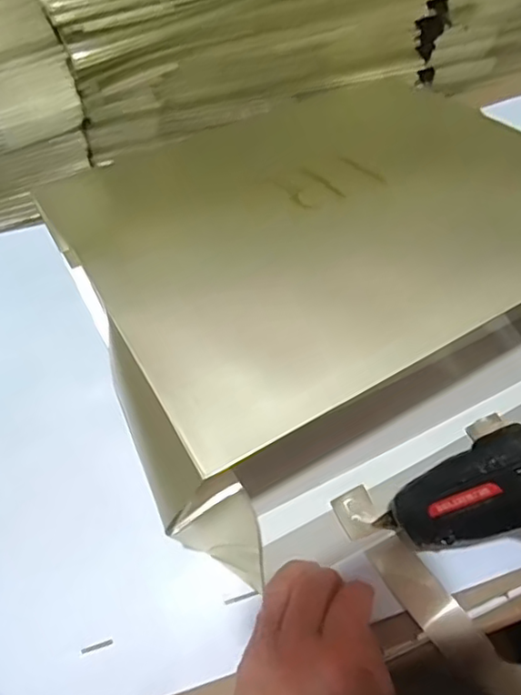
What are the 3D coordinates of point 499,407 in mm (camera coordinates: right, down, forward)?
(168, 43, 423)

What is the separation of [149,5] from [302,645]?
407 millimetres

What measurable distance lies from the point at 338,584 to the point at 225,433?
0.111m

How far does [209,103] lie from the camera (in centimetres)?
56.4

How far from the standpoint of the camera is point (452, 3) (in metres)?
0.547

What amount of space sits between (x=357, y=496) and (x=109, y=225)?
0.286 metres

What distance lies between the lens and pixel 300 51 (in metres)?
0.549

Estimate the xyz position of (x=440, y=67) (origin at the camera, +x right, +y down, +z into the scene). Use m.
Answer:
(0.168, -0.254, 0.601)

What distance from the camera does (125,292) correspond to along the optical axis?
40.2 centimetres

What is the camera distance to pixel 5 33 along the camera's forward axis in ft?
1.478

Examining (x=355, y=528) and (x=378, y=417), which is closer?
(x=355, y=528)

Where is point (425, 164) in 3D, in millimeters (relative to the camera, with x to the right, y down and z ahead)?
(108, -116, 413)

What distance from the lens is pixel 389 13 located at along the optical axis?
54.8 cm

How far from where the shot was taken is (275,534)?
0.389 metres

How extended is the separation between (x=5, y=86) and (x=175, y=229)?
152 millimetres

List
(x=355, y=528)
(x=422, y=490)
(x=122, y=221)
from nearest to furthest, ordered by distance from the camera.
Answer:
(x=422, y=490) → (x=355, y=528) → (x=122, y=221)

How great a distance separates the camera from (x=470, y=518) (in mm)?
324

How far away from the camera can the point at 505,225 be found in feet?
1.224

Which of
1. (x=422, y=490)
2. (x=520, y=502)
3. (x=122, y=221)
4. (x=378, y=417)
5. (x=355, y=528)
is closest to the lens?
(x=520, y=502)

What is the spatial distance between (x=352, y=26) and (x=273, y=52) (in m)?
0.070

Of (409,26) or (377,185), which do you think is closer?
(377,185)

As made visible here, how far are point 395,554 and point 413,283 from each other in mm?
165
